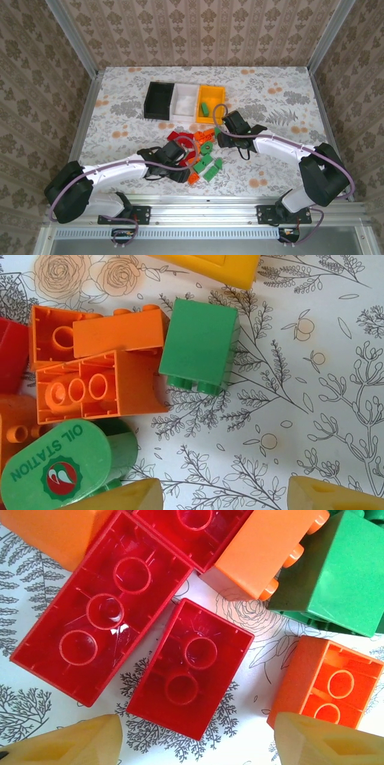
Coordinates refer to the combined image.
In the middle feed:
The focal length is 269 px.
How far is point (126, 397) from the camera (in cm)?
12.9
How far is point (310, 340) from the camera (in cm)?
15.4
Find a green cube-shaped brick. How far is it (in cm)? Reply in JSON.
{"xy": [200, 343], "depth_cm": 12.9}
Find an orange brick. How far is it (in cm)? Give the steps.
Location: (118, 334)
Edge pixels: (74, 334), (167, 327)
Apparent size = sqrt((167 - 74)**2 + (334 - 327)**2) = 93 px
Actual size ~ 4.8 cm
Distance = focal length * actual size / apparent size = 269 * 4.8 / 93 = 13.9 cm
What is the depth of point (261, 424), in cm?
15.3
